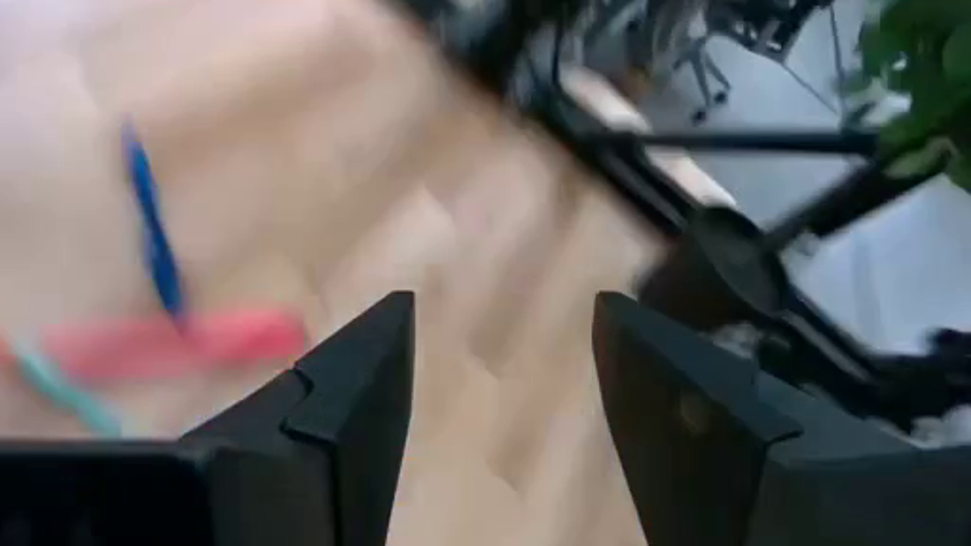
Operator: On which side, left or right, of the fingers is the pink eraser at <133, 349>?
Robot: left
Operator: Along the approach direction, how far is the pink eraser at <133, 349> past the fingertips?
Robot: 0.201 m
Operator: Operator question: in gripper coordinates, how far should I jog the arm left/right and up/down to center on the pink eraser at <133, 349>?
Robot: left by 0.195 m, down by 0.134 m
